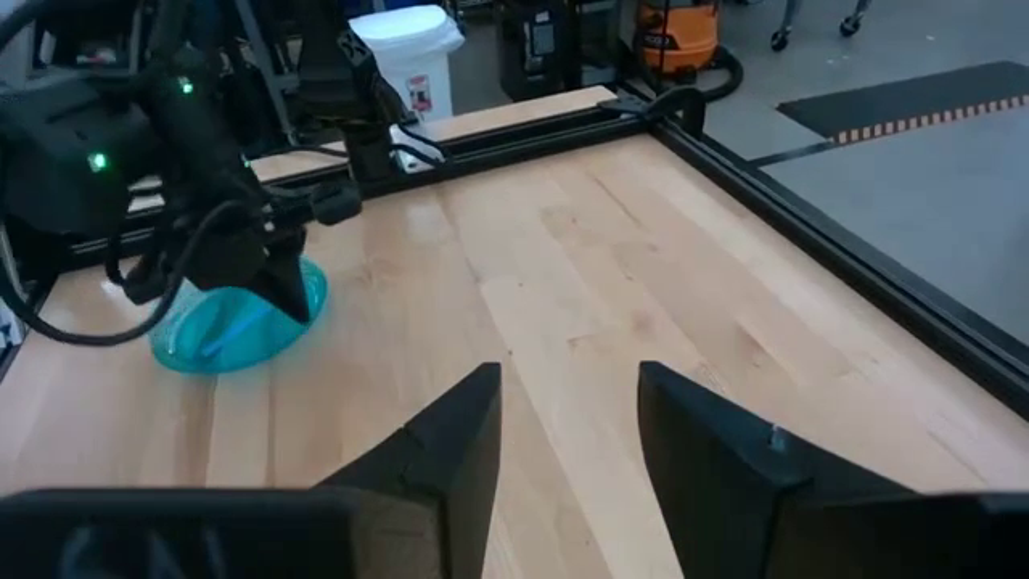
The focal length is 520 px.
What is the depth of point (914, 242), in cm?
181.2
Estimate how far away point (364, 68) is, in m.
0.531
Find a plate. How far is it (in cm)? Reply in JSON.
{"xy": [241, 322], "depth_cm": 44.9}
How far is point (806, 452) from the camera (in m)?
0.067
